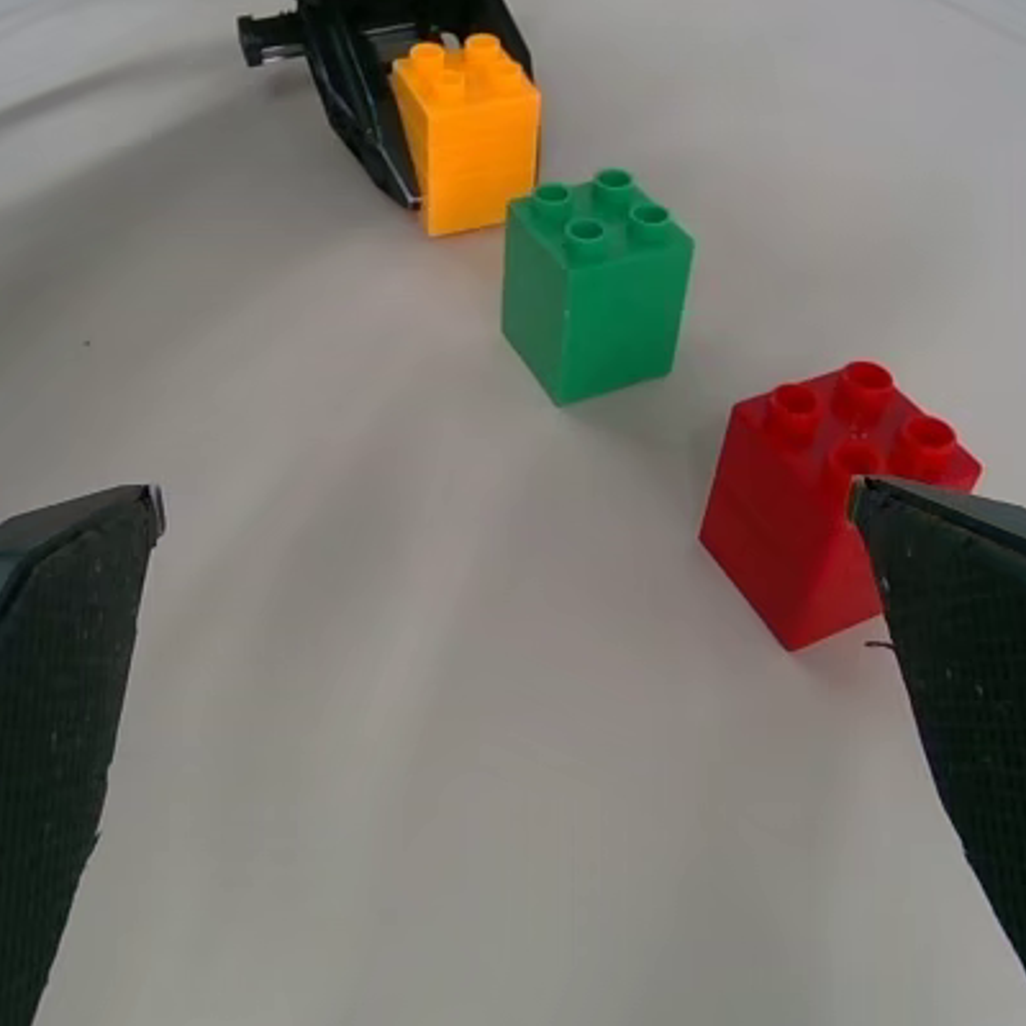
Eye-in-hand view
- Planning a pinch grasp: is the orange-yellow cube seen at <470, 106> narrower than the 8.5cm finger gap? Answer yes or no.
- Yes
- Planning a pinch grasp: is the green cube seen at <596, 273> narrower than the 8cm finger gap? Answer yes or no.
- Yes
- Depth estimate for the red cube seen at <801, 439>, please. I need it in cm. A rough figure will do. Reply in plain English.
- The red cube seen at <801, 439> has a depth from the camera of 17cm.
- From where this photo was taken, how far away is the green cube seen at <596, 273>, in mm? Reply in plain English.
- The range from the camera to the green cube seen at <596, 273> is 214mm.
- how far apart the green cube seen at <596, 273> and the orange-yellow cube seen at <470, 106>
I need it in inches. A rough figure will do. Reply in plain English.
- The segment joining the green cube seen at <596, 273> and the orange-yellow cube seen at <470, 106> has a length of 3in.
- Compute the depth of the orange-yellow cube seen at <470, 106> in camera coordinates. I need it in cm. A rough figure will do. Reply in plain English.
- Measured from the camera, the orange-yellow cube seen at <470, 106> is 26cm away.
